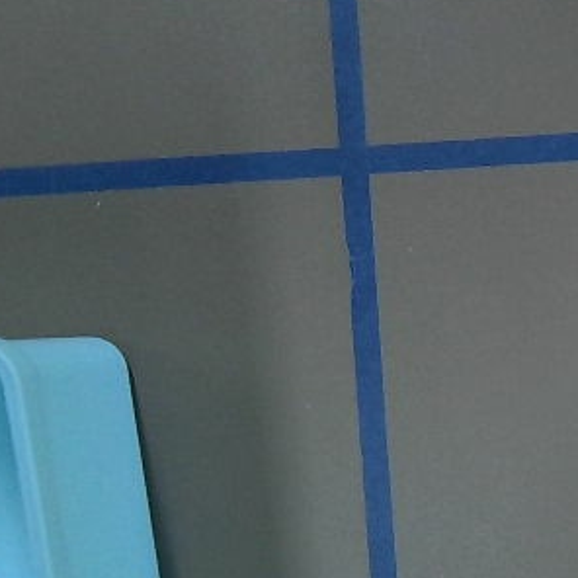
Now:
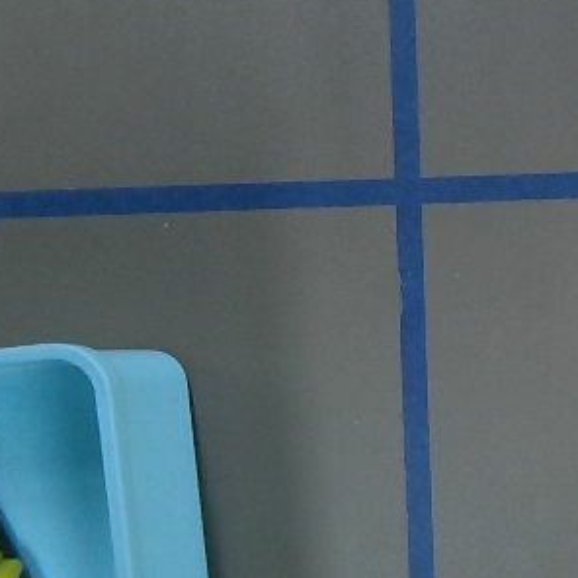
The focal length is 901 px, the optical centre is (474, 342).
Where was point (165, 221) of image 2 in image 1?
[97, 200]
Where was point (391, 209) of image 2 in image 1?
[336, 180]
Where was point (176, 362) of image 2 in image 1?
[115, 348]
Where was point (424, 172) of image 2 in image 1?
[370, 140]
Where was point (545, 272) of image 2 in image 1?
[502, 242]
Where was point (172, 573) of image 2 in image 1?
[110, 572]
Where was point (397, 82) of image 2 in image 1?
[338, 44]
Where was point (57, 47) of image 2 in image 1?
out of view
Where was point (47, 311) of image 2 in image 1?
out of view
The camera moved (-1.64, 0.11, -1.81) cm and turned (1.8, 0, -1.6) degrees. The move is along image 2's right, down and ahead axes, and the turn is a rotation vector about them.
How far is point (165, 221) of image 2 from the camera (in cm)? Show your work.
Same point in image 1: (97, 200)
Lens distortion: small
Without the rotation = (97, 200) rotated by (-1.8, 0, 1.6) degrees = (102, 218)
Parallax in x = 102 - 165 = -63 px
Pixels from centre = 102 - 474 = -372 px
Depth = (focal length · move right - pixels from centre · move ahead) / parallax = (901 · (-1.64) - (-372) · (-1.81)) / (-63) = (-1477.64 - 673.32) / (-63) = -2150.96 / (-63) = 34.1 cm
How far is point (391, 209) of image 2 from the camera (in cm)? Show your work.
Same point in image 1: (336, 180)
Lens distortion: small
Without the rotation = (336, 180) rotated by (-1.8, 0, 1.6) degrees = (341, 205)
Parallax in x = 341 - 391 = -50 px
Pixels from centre = 341 - 474 = -133 px
Depth = (focal length · move right - pixels from centre · move ahead) / parallax = (901 · (-1.64) - (-133) · (-1.81)) / (-50) = (-1477.64 - 240.73) / (-50) = -1718.37 / (-50) = 34.4 cm
